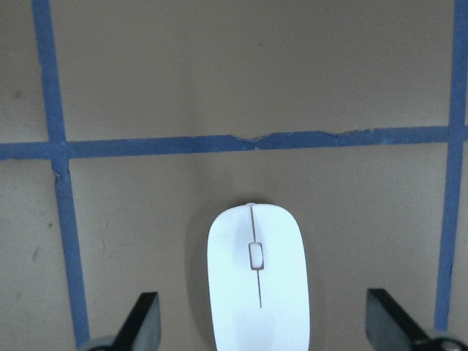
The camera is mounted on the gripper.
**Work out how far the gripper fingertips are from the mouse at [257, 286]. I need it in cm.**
3.5 centimetres away.

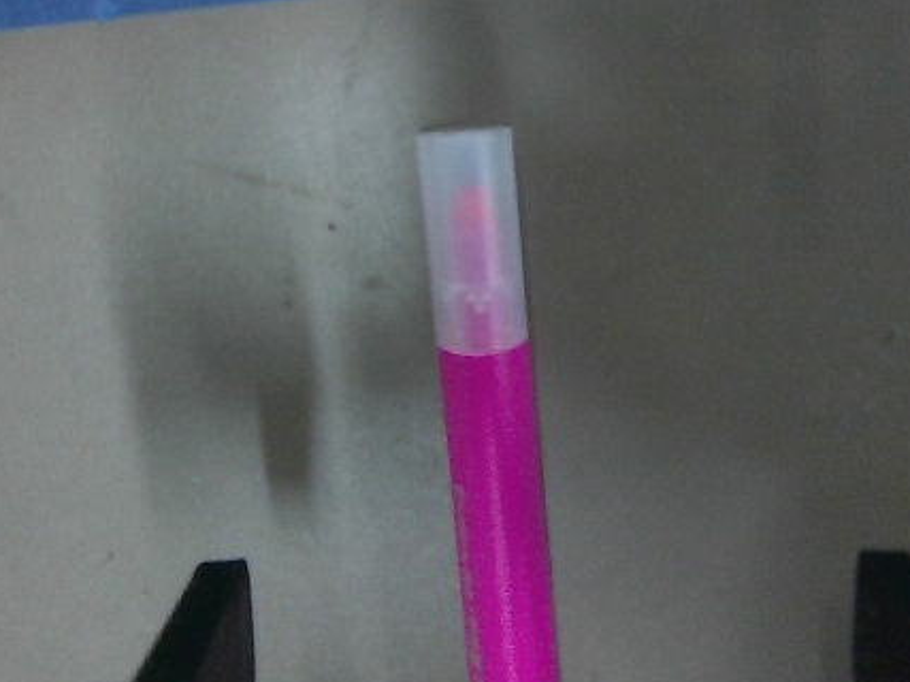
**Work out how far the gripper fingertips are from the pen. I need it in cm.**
1.7 centimetres away.

